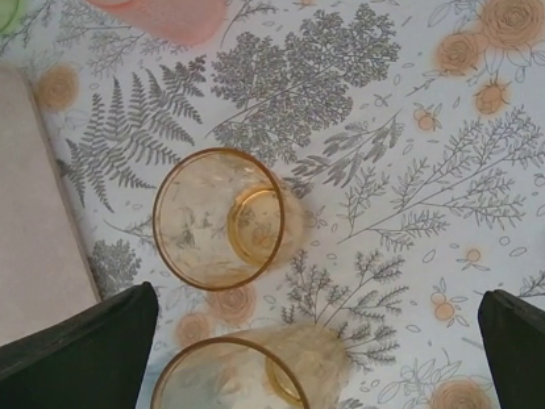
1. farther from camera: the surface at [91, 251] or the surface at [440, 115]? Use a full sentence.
In this photo, of the surface at [91, 251] and the surface at [440, 115], the more distant one is the surface at [91, 251].
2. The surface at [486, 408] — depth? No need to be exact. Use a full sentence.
Seen from the camera, the surface at [486, 408] lies at a depth of 33 cm.
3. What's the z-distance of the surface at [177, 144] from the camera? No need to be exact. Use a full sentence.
Judging by eye, the surface at [177, 144] is 42 cm from the camera.
